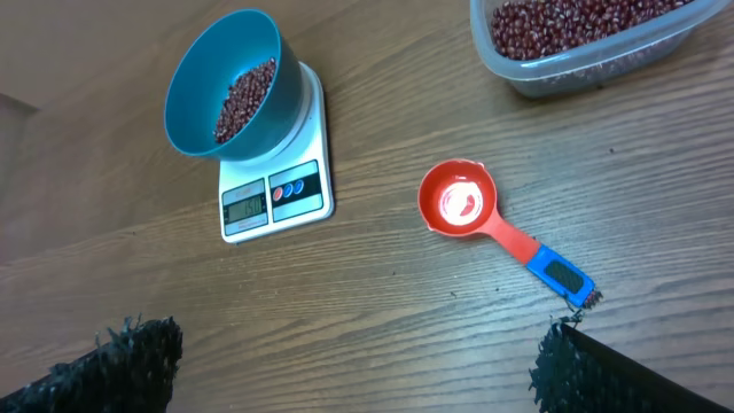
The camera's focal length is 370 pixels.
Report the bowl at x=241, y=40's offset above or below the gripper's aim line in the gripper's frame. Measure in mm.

66 millimetres up

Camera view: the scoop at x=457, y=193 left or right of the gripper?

Right

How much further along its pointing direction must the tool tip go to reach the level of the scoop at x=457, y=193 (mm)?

Approximately 224 millimetres

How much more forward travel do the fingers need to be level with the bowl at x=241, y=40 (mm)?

Approximately 398 millimetres

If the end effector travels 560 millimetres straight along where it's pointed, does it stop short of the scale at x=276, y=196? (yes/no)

No

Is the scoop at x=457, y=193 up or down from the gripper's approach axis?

Down

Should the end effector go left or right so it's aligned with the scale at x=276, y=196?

Left

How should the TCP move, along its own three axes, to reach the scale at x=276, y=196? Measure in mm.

99 millimetres left, then 94 millimetres down, then 310 millimetres forward

